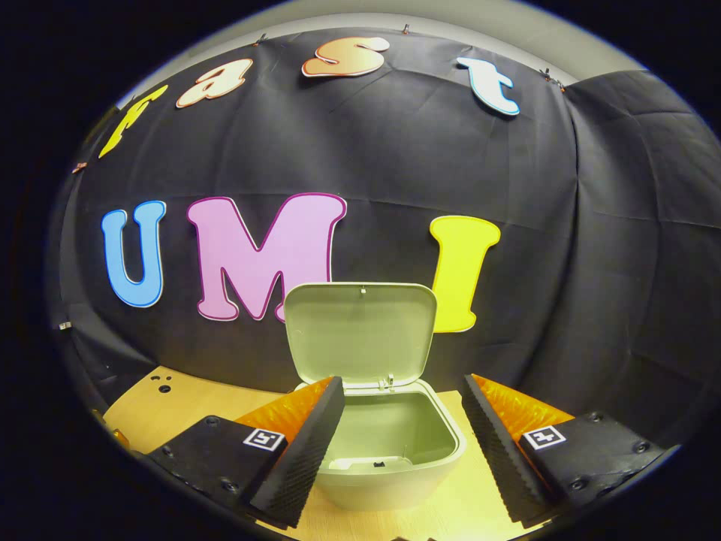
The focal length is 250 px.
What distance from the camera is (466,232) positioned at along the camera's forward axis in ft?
1.47

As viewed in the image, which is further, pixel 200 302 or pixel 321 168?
pixel 200 302

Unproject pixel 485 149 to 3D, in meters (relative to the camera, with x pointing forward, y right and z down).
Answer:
(0.423, 0.264, -0.315)

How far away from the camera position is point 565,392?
409 mm

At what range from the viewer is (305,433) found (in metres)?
0.08

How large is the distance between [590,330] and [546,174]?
48.3 cm

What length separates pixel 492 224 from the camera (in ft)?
1.46

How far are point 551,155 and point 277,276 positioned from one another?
0.76 metres

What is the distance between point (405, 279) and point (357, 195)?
209mm

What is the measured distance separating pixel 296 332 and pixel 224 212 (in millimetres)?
323

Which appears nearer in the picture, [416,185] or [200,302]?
[416,185]

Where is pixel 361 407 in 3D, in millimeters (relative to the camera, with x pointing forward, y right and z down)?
(347, -8, 260)

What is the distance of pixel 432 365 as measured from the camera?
1.837ft

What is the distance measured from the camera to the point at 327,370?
31.1 centimetres

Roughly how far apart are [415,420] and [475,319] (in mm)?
307

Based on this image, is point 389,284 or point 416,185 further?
point 416,185

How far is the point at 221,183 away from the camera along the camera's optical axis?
405 millimetres

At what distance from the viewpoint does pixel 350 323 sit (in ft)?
0.94

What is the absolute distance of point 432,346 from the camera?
53.6cm

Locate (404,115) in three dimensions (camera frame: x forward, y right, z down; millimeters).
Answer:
(402, 74, -370)

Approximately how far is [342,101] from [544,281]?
69.2cm
